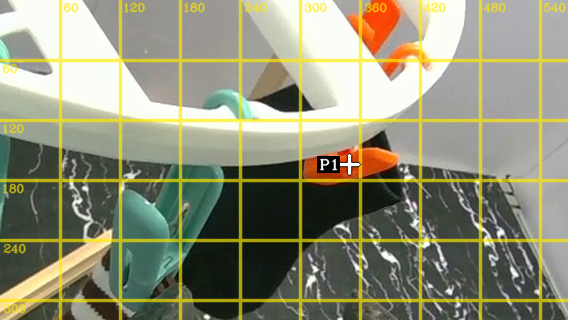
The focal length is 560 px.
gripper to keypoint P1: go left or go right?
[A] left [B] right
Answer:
[B]
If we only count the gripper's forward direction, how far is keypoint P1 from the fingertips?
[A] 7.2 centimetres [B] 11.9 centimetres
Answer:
[A]
